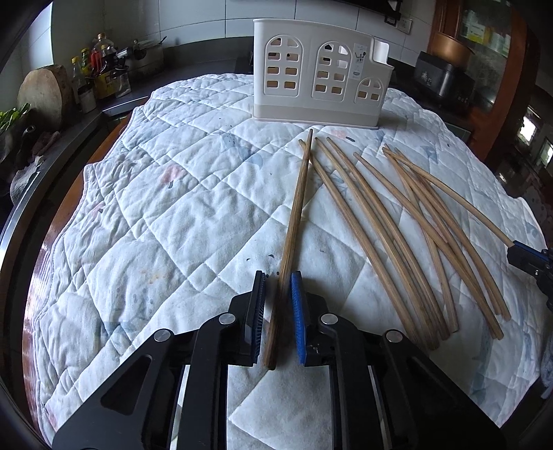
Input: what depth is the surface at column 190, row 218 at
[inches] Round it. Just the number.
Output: 6
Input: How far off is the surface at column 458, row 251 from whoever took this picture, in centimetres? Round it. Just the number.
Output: 14
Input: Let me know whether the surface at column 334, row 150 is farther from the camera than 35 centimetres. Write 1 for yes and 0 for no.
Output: 0
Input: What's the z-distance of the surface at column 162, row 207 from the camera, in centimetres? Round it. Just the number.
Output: 16
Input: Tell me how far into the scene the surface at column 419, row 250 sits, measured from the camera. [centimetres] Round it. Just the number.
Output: 15
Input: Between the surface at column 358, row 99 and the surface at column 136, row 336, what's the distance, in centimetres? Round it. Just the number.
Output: 34
